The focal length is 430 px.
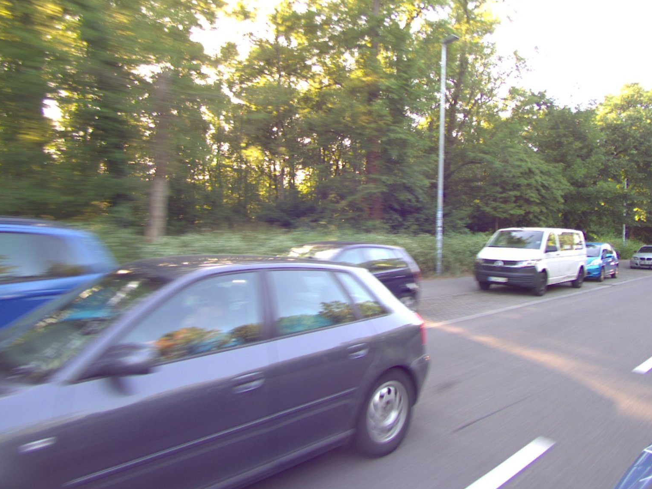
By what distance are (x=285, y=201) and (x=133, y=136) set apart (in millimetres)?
7435

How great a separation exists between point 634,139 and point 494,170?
523 inches

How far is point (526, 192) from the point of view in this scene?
22426 millimetres

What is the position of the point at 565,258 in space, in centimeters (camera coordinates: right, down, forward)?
(743, 40, 1340)

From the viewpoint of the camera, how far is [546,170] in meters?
23.6

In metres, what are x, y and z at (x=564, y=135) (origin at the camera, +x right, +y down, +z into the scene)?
(13.78, -6.08, 24.86)

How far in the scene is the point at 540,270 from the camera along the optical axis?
1208cm

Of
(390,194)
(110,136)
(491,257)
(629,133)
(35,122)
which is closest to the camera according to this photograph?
(35,122)

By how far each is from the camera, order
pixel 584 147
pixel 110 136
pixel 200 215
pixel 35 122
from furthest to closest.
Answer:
1. pixel 584 147
2. pixel 200 215
3. pixel 110 136
4. pixel 35 122

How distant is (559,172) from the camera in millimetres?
23787

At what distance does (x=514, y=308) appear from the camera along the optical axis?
31.9 feet

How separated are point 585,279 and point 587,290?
14.4ft

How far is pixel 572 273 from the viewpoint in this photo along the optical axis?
45.4 feet

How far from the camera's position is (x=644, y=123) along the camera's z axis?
29458 mm

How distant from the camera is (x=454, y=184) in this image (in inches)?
1084

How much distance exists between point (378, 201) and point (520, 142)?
1116 centimetres

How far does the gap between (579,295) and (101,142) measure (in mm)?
13741

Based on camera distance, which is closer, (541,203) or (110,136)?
(110,136)

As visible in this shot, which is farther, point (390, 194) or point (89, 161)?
point (390, 194)

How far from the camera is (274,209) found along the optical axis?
18.8 metres

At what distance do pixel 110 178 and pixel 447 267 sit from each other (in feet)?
40.1

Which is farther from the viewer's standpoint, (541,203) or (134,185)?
(541,203)

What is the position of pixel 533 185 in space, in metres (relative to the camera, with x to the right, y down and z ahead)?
(10.89, -3.02, 22.64)
